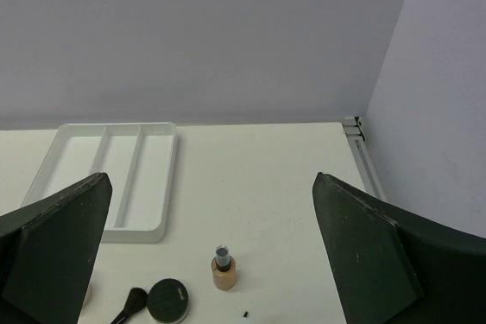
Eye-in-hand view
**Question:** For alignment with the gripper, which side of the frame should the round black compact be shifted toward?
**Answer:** Right

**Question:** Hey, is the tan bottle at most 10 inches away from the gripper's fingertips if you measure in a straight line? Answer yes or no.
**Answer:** No

